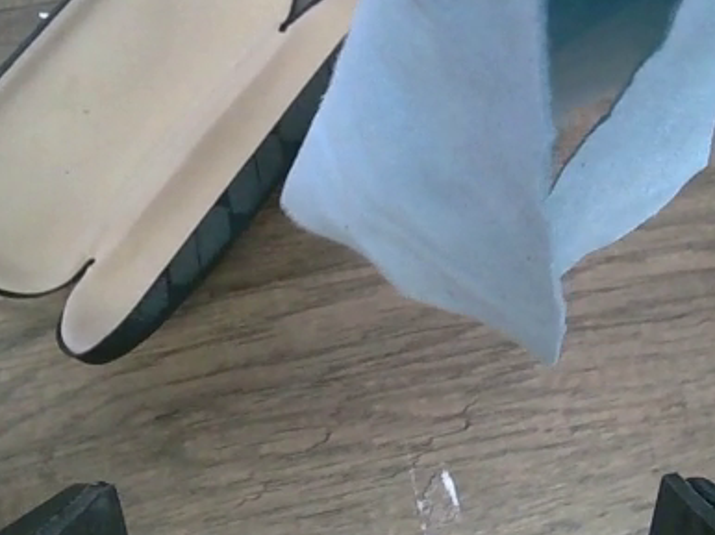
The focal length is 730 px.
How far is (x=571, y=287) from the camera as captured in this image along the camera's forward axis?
0.804 ft

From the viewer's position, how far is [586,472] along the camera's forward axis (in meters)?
0.227

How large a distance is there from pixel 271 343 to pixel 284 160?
65mm

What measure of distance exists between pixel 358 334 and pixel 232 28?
124mm

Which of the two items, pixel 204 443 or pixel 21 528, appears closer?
pixel 21 528

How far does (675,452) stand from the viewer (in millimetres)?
227

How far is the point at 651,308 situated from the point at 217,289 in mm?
148

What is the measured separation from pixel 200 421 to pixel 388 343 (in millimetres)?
66

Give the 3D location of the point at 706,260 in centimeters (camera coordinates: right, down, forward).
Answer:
(12.1, -0.3, 24.6)

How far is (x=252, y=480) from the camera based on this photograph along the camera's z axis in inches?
9.13

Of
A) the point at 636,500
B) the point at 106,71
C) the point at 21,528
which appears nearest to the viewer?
the point at 21,528

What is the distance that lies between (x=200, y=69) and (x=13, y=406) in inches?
5.26

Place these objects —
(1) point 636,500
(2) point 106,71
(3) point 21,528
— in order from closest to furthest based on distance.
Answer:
(3) point 21,528
(1) point 636,500
(2) point 106,71

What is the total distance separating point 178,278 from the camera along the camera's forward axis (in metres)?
0.203

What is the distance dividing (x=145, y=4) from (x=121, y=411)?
0.454 feet

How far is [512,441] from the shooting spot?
231 mm

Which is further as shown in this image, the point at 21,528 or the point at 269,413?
the point at 269,413

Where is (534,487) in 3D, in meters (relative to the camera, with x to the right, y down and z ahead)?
(0.056, 0.069, 0.226)

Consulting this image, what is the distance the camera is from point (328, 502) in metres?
0.229

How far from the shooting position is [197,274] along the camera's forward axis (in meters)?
0.207

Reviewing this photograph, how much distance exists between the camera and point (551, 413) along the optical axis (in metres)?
0.233

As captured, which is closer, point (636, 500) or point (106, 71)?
point (636, 500)

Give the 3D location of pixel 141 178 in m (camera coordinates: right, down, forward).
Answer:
(-0.076, -0.031, 0.258)
